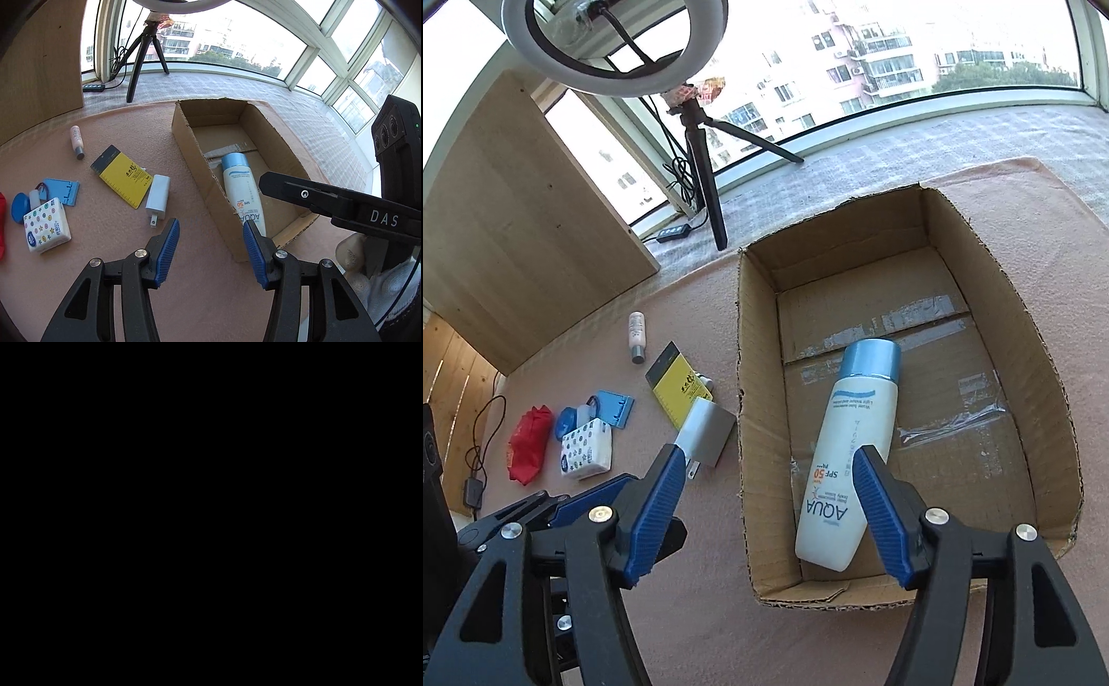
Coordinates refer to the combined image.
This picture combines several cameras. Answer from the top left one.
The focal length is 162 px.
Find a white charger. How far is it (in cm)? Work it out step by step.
Position in the image: (158, 195)
Edges: (147, 199), (167, 203)
Size in pixels = √((167 − 147)² + (203 − 199)²) = 20 px
Physical size ≈ 2.4 cm
Distance from the camera = focal length × physical size ÷ size in pixels = 162 × 2.4 ÷ 20 = 19.4 cm
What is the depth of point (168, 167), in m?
0.247
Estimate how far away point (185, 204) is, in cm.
22.4
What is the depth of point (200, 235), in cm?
20.9
